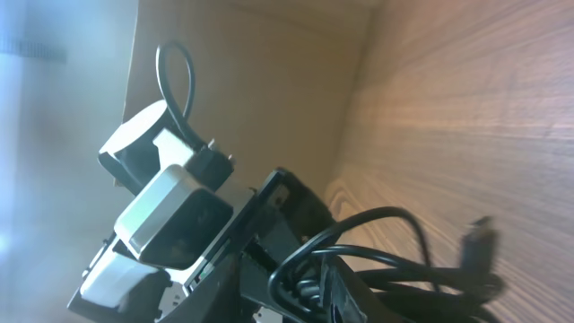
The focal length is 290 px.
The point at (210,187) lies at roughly 14.1 cm from the camera.
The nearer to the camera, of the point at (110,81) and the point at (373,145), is the point at (373,145).
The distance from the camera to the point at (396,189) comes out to 53.5 cm.
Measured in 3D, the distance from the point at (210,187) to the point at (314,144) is 87.8 cm.
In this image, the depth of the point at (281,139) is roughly 99.8 cm.
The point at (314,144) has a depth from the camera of 100.4 cm.
